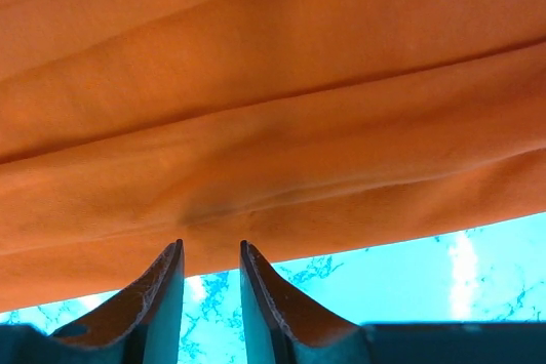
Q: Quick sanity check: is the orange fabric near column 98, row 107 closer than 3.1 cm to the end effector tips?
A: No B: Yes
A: A
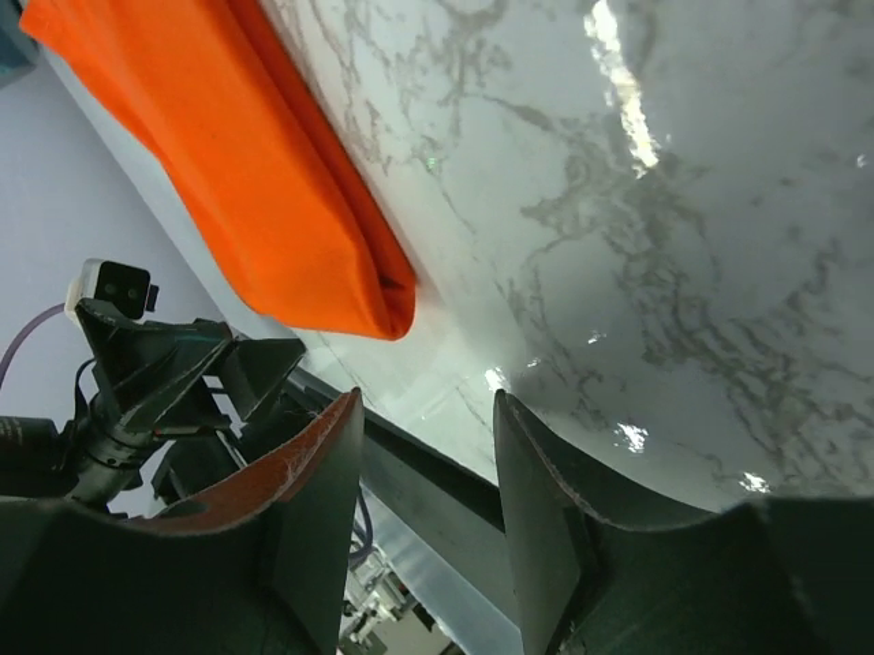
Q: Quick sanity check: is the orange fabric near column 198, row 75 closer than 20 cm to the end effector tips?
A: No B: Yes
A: B
